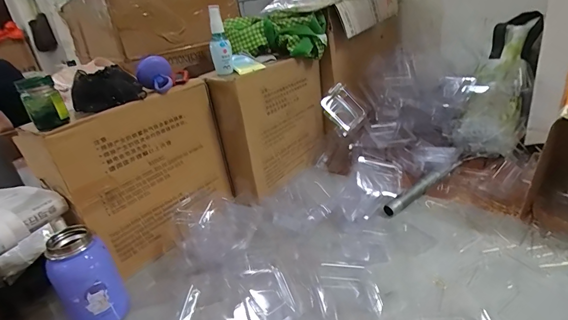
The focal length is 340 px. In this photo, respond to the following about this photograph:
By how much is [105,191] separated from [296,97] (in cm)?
43.1

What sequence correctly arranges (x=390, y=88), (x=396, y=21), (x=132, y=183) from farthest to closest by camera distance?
(x=396, y=21), (x=390, y=88), (x=132, y=183)

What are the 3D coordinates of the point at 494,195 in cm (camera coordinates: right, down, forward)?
(40.2, 6.7, 64.2)

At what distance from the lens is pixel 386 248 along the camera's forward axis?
550 millimetres

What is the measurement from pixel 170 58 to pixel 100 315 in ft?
1.851

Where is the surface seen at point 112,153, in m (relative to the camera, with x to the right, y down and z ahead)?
(-0.261, -0.010, 0.514)

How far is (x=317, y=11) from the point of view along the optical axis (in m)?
0.716

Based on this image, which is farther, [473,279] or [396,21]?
[396,21]

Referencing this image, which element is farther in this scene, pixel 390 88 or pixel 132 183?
pixel 390 88

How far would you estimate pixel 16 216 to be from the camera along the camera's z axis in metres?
0.461

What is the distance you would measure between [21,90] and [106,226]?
0.728 ft

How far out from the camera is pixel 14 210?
0.485 meters

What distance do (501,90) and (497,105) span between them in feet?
0.103

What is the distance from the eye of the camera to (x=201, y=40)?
87.7 centimetres

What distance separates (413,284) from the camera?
47.4cm

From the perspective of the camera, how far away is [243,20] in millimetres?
777

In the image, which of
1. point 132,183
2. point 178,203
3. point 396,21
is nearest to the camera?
point 132,183

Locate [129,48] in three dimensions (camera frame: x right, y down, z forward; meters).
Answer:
(-0.361, -0.260, 0.787)

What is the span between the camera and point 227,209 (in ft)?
1.897

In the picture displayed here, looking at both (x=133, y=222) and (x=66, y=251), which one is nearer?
(x=66, y=251)

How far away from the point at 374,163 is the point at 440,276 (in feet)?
0.882

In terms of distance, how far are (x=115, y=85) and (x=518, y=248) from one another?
0.664m

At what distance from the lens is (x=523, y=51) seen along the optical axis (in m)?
0.746
